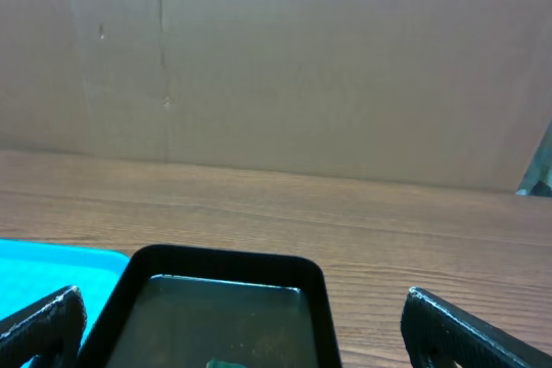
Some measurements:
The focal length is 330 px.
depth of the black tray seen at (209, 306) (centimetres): 32.2
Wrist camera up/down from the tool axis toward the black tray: down
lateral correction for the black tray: left
